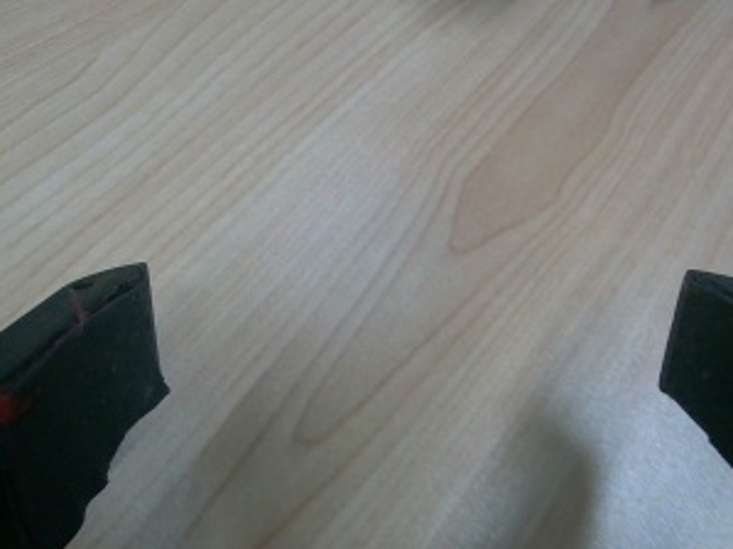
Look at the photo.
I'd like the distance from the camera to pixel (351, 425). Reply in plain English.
The estimated depth of pixel (351, 425) from the camera is 11.3 cm.
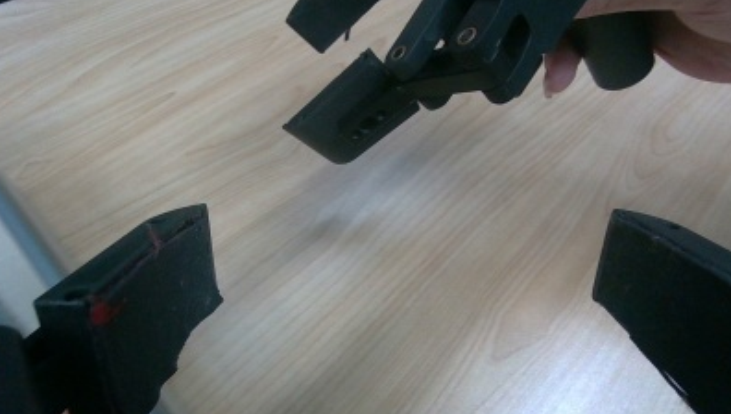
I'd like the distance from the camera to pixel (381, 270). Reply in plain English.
The estimated depth of pixel (381, 270) from the camera is 23.3 cm.
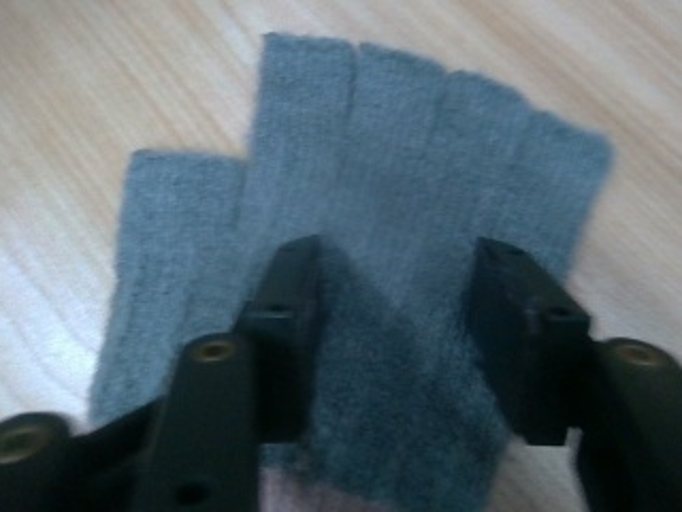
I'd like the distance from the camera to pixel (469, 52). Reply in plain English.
The estimated depth of pixel (469, 52) from the camera is 13.0 cm.
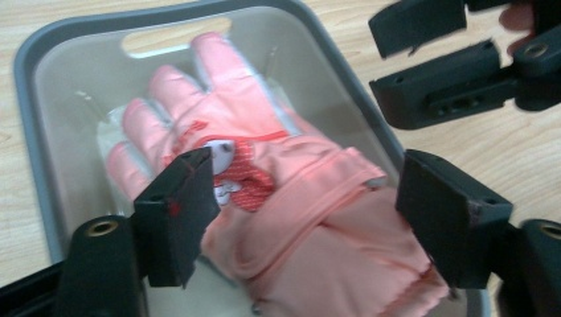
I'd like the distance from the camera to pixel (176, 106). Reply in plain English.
The estimated depth of pixel (176, 106) from the camera is 15.4 cm.
